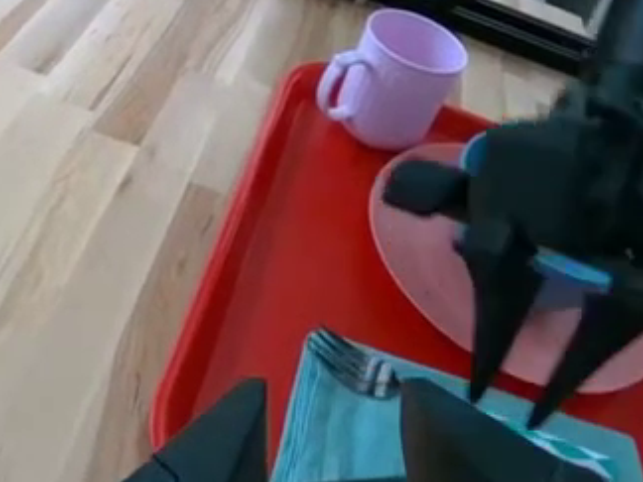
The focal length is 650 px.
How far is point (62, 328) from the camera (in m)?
0.373
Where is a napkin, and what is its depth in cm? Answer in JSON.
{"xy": [340, 443], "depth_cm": 37.1}
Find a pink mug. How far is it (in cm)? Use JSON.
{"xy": [395, 76], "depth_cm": 49.1}
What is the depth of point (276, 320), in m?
0.417
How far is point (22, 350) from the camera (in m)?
0.359
